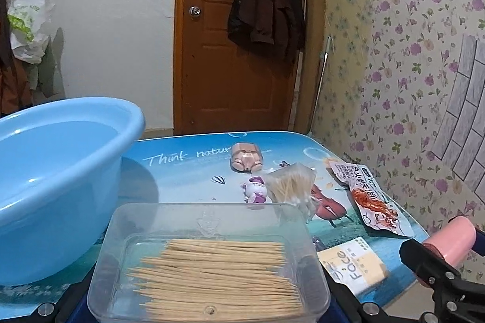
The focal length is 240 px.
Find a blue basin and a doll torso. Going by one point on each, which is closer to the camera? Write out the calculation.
Blue basin: at (12, 184), depth: about 23.4 cm
Doll torso: at (246, 156), depth: about 29.8 cm
Comparison: 23.4 < 29.8
Closer: blue basin
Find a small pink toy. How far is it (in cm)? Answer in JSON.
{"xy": [255, 192], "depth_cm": 24.6}
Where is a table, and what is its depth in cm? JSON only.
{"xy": [169, 168], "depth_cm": 31.2}
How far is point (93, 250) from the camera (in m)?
0.189
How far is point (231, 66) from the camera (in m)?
1.472
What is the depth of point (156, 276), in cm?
8.7
